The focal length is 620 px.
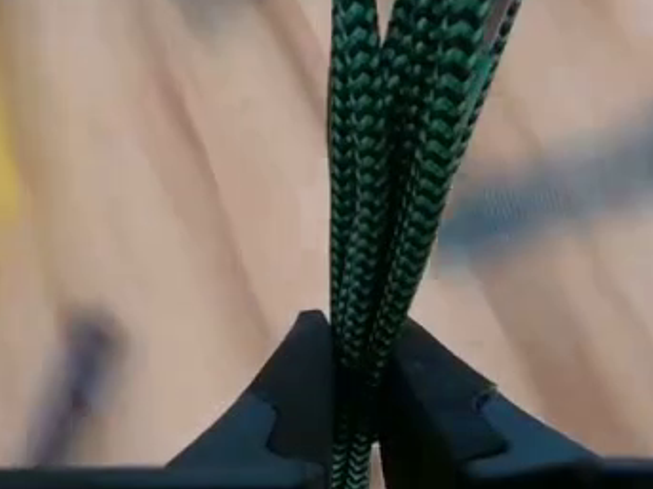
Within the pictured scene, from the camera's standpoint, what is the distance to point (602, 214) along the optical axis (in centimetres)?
30.0

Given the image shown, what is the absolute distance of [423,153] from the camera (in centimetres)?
8.0

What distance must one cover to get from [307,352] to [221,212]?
0.301 m

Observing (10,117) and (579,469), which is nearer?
(579,469)

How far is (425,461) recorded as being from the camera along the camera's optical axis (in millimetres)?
73

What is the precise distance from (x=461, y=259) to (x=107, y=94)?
282mm

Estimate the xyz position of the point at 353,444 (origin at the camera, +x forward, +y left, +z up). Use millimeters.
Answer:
(95, -4, -30)

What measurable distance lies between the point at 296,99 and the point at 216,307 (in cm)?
13.5

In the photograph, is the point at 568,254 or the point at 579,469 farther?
the point at 568,254

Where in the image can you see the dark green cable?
(406, 94)

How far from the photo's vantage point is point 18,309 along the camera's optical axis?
0.426m

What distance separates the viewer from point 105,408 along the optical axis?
0.381 metres

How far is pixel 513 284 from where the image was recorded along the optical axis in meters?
0.309

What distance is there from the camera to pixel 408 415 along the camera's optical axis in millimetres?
78

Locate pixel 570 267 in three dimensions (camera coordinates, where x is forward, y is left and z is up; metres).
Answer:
(0.301, -0.116, -0.011)

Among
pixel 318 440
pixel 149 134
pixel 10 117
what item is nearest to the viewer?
pixel 318 440

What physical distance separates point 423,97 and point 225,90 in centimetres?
34.0

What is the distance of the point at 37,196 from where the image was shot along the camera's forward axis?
442 millimetres
